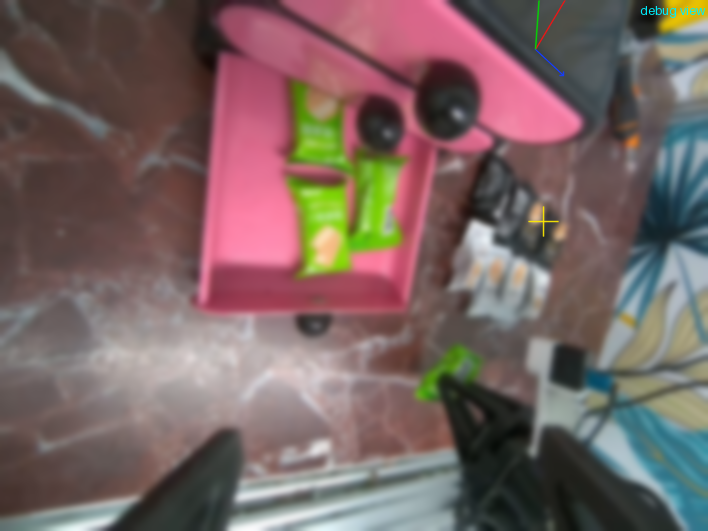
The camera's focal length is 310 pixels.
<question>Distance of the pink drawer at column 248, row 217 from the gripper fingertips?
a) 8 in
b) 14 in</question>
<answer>a</answer>
